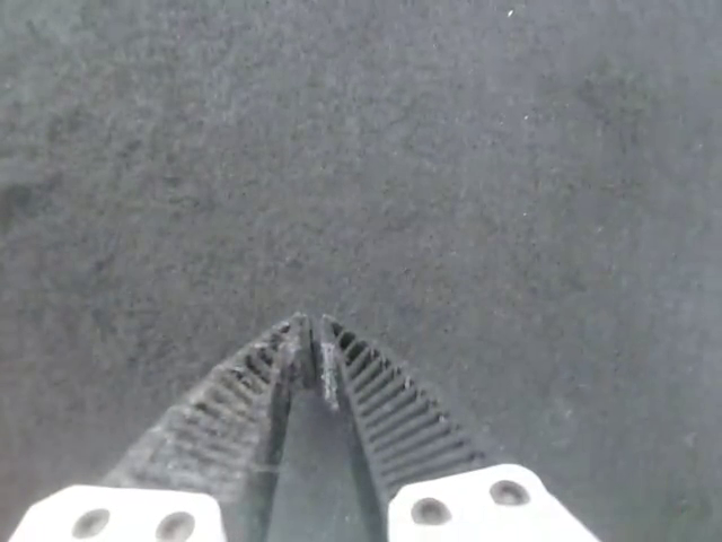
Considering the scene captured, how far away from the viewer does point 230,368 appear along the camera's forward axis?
10.4 centimetres

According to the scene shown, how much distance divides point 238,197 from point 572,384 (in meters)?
0.105

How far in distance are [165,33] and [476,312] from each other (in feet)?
0.363

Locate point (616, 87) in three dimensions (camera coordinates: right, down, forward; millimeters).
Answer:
(76, -51, 150)

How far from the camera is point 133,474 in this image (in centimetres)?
8.0

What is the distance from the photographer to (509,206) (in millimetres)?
144

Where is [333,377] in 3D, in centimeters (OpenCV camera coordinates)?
(-0.5, 2.5, 11.2)

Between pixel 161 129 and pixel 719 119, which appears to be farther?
pixel 719 119

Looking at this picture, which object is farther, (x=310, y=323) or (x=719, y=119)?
(x=719, y=119)

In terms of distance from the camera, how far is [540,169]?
146 millimetres

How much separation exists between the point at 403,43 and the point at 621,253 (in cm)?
8.6

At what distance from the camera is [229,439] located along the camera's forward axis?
0.087m

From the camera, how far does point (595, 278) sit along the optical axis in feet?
0.478

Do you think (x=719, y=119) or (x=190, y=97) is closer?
(x=190, y=97)

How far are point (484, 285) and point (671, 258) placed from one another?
5.7 cm

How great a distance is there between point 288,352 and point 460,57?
0.312 feet

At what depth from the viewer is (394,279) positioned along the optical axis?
13.8cm

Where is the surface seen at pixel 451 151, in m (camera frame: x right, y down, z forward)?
(0.027, -0.031, 0.142)

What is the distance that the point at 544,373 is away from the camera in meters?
0.142

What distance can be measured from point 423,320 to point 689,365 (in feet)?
0.262

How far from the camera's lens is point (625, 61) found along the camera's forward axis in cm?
15.1
